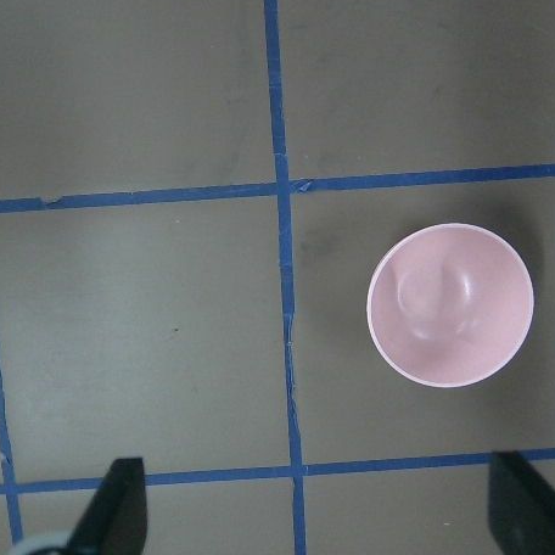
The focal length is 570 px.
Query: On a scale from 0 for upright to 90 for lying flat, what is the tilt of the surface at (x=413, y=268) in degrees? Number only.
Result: 86
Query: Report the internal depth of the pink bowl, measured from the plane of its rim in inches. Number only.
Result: 2.0
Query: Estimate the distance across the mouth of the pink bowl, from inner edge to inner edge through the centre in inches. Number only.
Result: 4.4
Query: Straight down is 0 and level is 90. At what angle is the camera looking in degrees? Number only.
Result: 10
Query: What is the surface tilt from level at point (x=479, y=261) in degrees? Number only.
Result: 62
